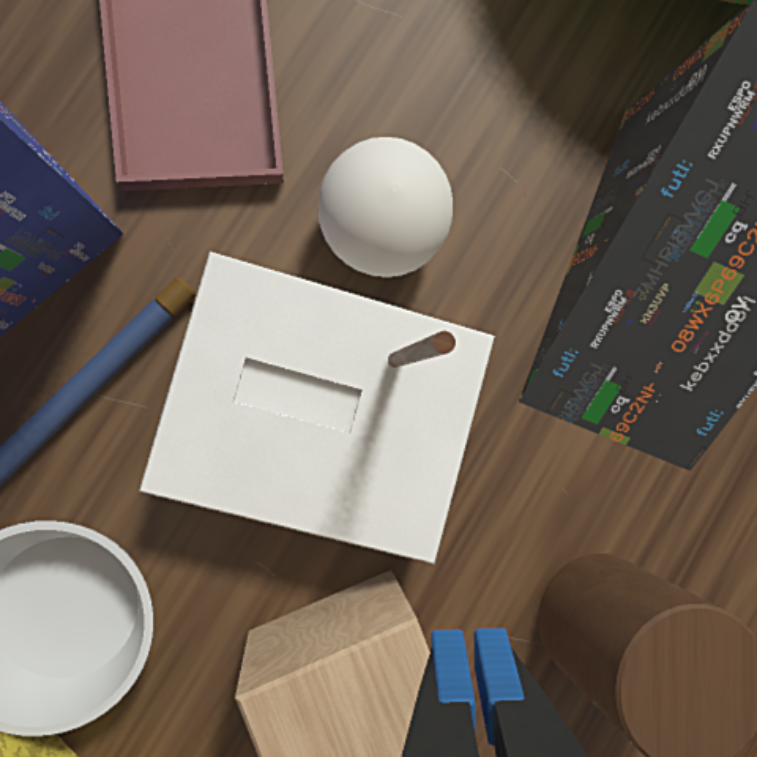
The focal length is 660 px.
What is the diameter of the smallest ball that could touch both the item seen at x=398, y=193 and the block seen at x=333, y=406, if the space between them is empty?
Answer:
0.9 centimeters
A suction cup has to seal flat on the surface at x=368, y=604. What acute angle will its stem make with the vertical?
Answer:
90 degrees
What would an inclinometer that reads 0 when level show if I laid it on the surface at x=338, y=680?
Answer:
0 degrees
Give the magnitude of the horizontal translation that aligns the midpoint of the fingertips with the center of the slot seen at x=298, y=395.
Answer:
4.6 centimeters
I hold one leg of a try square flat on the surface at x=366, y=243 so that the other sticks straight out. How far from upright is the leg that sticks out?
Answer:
51 degrees
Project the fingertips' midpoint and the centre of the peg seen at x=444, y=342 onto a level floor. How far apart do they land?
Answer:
4.9 centimeters
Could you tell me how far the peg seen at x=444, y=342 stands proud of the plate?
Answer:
6.9 centimeters
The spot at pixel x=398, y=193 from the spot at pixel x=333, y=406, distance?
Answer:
6.7 centimeters
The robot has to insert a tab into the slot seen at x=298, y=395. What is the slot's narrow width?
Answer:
1.4 centimeters
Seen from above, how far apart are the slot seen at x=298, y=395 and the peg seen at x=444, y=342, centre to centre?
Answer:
3.2 centimeters
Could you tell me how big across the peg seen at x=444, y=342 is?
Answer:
0.5 centimeters
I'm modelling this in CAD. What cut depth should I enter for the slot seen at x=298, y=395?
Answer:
0.3 centimeters
